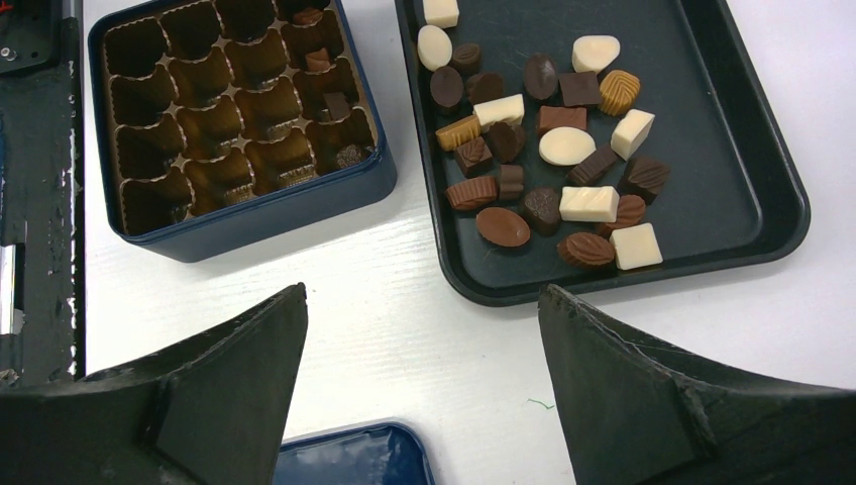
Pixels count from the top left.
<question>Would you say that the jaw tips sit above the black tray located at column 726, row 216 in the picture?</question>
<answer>No.</answer>
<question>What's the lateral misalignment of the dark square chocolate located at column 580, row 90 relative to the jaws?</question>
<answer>It's 0.115 m right.</answer>
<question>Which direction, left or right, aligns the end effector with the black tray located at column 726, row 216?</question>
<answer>I'd say right.</answer>
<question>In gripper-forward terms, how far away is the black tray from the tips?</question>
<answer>I'd say 0.125 m.</answer>
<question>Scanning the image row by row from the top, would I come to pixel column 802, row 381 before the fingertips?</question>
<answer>No.</answer>
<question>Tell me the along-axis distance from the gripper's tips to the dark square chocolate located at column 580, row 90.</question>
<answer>0.206 m ahead.</answer>
